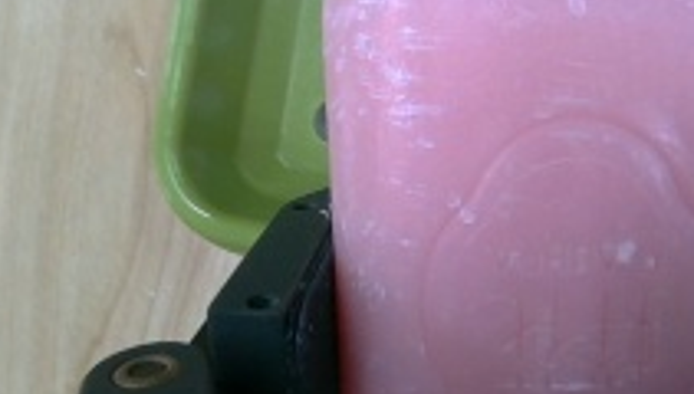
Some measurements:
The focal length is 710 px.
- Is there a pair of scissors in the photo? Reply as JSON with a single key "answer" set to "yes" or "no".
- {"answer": "no"}
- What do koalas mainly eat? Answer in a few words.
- Eucalyptus leaves
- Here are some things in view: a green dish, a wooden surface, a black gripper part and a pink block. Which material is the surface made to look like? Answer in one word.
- Wood
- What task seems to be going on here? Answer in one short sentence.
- A gripper seems to be moving a bar of soap to or from a dish.
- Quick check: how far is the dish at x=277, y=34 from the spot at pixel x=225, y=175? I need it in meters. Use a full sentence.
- The actual distance between the dish at x=277, y=34 and the spot at pixel x=225, y=175 is close to 0.035m.
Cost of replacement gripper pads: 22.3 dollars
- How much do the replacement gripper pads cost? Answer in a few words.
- 22.3 dollars
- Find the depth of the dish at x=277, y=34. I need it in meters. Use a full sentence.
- The camera's distance to the dish at x=277, y=34 comes out to 0.168m.
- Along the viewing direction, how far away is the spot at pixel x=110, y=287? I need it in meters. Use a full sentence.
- The camera is separated from the spot at pixel x=110, y=287 by 0.202m.
